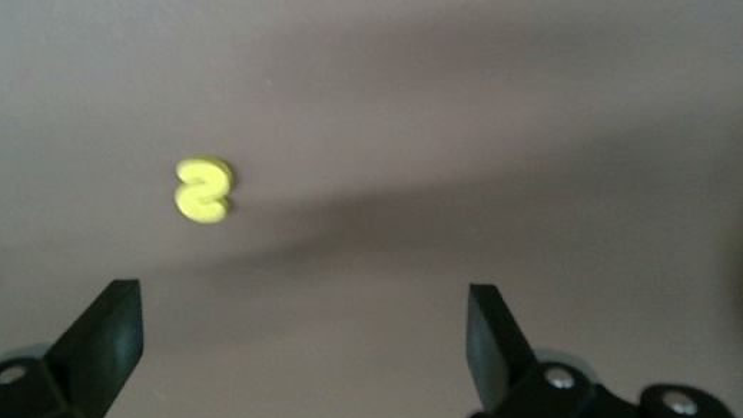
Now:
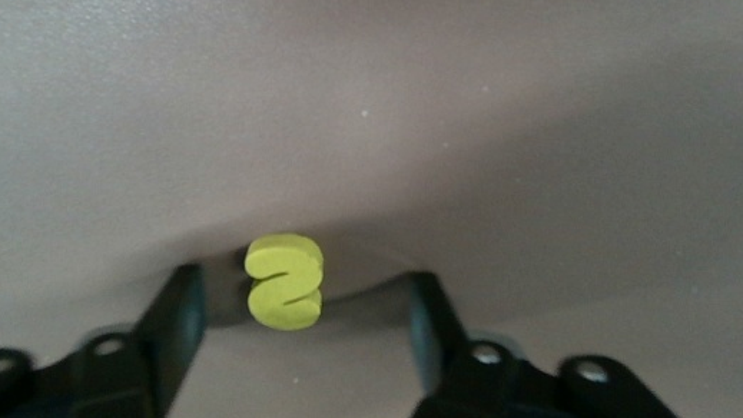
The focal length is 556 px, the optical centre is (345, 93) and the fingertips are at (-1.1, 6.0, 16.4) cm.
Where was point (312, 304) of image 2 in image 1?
[222, 205]
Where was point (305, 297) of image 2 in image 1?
[218, 200]
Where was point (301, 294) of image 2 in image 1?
[215, 198]
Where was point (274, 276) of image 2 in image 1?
[196, 183]
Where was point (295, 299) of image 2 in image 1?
[210, 201]
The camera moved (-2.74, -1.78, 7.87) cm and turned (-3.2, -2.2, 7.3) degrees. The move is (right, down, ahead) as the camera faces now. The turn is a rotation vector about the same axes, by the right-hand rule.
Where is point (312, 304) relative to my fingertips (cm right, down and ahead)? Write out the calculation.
Match in image 1: (222, 205)
Lens distortion: small
With the camera's turn undone = (222, 205) rotated by (3.2, 2.2, -7.3) degrees = (258, 185)
Shift in y = 185 − 304 = -119 px
Pixels from centre = 185 − 93 = 92 px
Depth = (focal length × move down − pixels from centre × move ahead) ÷ shift = (556 × (-1.78) − 92 × 7.87) ÷ (-119) = (-989.68 − 724.04) ÷ (-119) = -1713.72 ÷ (-119) = 14.4 cm
Right of the camera = (x − centre x) × depth ÷ focal length = (312 − 345) × 14.4 ÷ 556 = -0.9 cm
Down from the camera = (y − centre y) × depth ÷ focal length = (304 − 93) × 14.4 ÷ 556 = 5.5 cm
From the fingertips = (right, down, depth) − fingertips = (-0.9, 5.5, 14.4) − (-1.1, 6.0, 16.4) = (0.2, -0.5, -2.0) cm
Between the fingers? yes
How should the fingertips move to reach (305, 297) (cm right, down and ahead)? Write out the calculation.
Match in image 1: (218, 200)
Lens distortion: small
With the camera's turn undone = (218, 200) rotated by (3.2, 2.2, -7.3) degrees = (254, 181)
Shift in y = 181 − 297 = -116 px
Pixels from centre = 181 − 93 = 88 px
Depth = (focal length × move down − pixels from centre × move ahead) ÷ shift = (556 × (-1.78) − 88 × 7.87) ÷ (-116) = (-989.68 − 692.56) ÷ (-116) = -1682.24 ÷ (-116) = 14.5 cm
Right of the camera = (x − centre x) × depth ÷ focal length = (305 − 345) × 14.5 ÷ 556 = -1.0 cm
Down from the camera = (y − centre y) × depth ÷ focal length = (297 − 93) × 14.5 ÷ 556 = 5.3 cm
From the fingertips = (right, down, depth) − fingertips = (-1.0, 5.3, 14.5) − (-1.1, 6.0, 16.4) = (0.1, -0.7, -1.9) cm
Between the fingers? yes
